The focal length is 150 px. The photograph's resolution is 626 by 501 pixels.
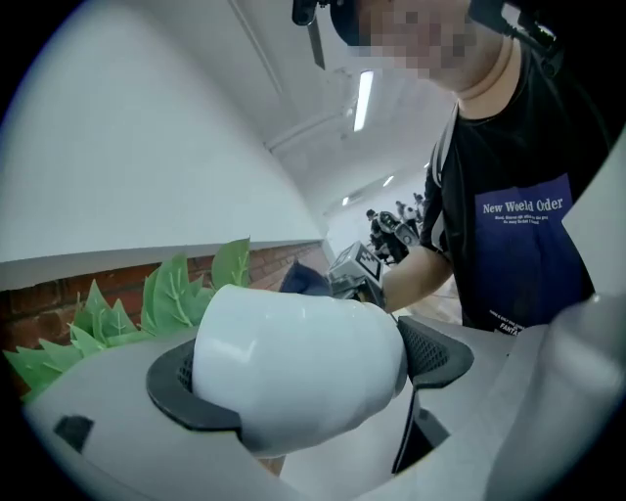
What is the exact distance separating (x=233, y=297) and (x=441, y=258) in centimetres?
38.1

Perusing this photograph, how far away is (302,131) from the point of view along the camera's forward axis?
1689 mm

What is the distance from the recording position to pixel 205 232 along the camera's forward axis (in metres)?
0.33

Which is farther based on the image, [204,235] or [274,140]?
[274,140]

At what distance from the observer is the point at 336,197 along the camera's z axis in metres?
3.29

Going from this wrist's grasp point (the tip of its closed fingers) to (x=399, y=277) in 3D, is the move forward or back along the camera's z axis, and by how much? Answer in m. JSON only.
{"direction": "forward", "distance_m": 0.180}

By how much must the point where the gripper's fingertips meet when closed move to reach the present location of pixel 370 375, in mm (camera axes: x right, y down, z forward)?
(14, 0, -61)

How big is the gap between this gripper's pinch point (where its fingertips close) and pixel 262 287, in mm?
675

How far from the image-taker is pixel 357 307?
2.78 inches

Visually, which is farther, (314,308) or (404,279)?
(404,279)

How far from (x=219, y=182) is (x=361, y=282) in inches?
23.70

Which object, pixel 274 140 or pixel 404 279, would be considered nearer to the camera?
pixel 404 279

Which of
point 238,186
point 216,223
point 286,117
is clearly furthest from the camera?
point 286,117

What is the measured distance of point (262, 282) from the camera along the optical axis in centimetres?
72.0

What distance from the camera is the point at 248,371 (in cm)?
4.0

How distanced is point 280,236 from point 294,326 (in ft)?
2.86

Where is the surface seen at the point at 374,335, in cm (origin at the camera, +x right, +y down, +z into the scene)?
(2.6, 4.1, 6.1)

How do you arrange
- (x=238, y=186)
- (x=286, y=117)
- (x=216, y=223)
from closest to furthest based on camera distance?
(x=216, y=223)
(x=238, y=186)
(x=286, y=117)

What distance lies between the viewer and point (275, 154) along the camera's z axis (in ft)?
6.57

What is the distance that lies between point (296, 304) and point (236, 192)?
0.68 metres

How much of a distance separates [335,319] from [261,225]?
714 millimetres

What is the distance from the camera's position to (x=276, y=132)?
6.076 feet

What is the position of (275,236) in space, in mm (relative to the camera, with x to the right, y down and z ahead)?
(-241, -70, 806)

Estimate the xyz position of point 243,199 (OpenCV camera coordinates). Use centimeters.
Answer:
(-34.6, -22.8, 61.8)

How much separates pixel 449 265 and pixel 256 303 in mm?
392

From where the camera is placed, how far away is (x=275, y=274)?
0.89 m

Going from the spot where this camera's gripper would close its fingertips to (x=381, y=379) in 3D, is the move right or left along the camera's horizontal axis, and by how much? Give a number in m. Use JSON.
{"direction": "right", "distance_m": 0.020}
